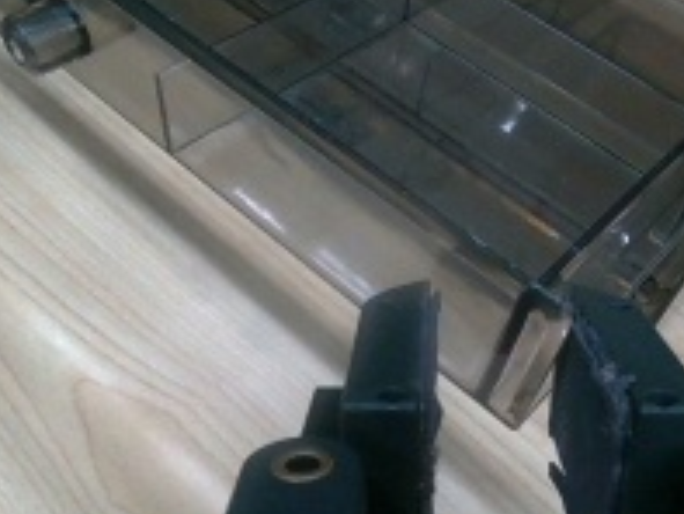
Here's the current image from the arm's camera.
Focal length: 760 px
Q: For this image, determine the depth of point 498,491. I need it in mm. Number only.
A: 176
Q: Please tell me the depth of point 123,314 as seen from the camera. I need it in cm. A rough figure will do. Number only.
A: 20
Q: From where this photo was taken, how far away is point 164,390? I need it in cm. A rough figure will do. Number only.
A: 19
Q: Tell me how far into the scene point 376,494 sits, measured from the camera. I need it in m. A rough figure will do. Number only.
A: 0.08
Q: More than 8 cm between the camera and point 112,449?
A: yes
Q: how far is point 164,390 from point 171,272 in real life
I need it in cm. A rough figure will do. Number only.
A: 4
